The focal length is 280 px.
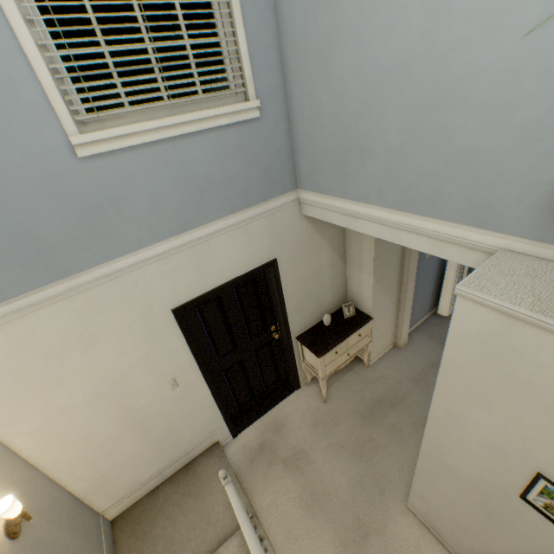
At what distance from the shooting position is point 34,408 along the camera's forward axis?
2.05m

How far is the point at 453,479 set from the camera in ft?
6.41

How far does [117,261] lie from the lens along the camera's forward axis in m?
2.01

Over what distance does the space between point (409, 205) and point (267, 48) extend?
5.15ft

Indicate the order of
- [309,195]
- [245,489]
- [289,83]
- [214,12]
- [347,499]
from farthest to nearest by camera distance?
[245,489], [347,499], [309,195], [289,83], [214,12]

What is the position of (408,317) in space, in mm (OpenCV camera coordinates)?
(1901, 584, 4016)

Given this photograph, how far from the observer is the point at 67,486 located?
8.05 feet

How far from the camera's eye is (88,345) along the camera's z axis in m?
2.11

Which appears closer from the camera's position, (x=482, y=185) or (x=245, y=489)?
(x=482, y=185)

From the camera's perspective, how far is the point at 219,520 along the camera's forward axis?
107 inches

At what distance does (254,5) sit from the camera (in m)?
1.91

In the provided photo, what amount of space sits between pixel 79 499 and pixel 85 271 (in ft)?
7.33

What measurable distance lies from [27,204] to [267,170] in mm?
1673

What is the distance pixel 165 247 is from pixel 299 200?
1338mm

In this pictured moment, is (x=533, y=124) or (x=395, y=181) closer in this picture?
(x=533, y=124)

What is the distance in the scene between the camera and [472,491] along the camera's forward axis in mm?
1843

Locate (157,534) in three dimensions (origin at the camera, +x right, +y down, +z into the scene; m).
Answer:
(-1.17, 2.53, 2.72)

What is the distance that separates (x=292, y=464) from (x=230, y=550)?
1.00 metres

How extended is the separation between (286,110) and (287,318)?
2111mm

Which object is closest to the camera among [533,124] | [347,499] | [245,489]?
[533,124]

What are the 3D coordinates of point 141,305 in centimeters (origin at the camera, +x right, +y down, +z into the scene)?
(-109, 23, 223)

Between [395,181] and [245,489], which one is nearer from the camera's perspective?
[395,181]

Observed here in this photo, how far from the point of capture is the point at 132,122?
180cm
